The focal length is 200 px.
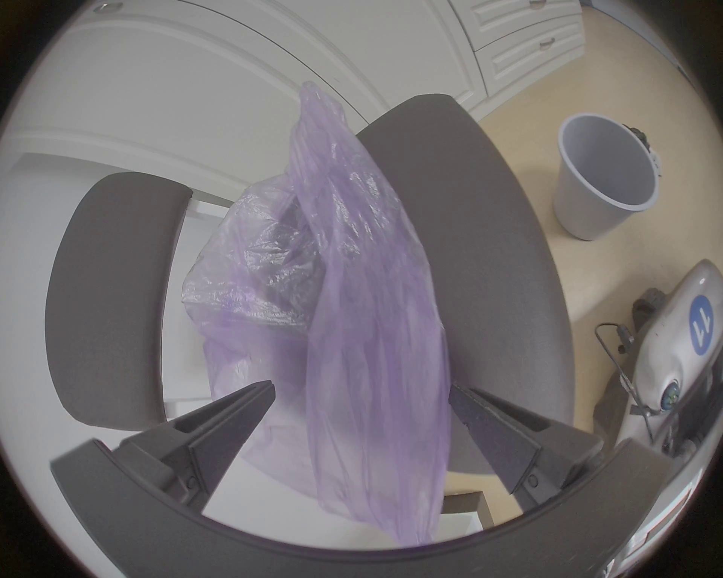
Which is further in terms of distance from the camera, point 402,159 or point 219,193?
point 219,193

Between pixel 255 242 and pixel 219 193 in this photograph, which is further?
pixel 219 193

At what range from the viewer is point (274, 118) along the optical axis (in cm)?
33.5

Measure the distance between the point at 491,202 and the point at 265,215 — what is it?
0.714 ft

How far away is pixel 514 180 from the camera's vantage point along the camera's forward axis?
4.43 inches

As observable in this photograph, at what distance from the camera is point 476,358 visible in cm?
11.2

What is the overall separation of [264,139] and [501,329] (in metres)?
0.570

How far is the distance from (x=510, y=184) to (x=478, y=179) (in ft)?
0.082

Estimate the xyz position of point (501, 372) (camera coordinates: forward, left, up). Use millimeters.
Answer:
(101, -88, -52)

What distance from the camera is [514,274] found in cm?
10.7

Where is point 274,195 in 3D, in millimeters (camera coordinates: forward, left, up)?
(199, 100, 108)

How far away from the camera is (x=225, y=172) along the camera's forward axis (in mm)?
389

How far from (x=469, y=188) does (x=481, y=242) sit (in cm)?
4.7

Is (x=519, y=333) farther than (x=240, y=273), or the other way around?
(x=240, y=273)

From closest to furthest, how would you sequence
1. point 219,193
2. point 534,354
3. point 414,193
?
point 534,354 < point 414,193 < point 219,193

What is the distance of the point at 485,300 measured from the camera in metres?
0.115

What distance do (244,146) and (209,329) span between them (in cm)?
46.5

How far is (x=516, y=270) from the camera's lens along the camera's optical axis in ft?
0.347

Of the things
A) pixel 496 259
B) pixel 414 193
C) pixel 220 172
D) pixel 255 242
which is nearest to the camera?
pixel 496 259

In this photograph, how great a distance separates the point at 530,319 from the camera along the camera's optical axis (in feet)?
0.317

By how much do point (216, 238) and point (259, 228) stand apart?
0.166 feet

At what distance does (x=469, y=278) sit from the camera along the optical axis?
0.124 m

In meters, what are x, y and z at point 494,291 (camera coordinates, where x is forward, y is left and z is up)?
(0.113, -0.087, -0.001)
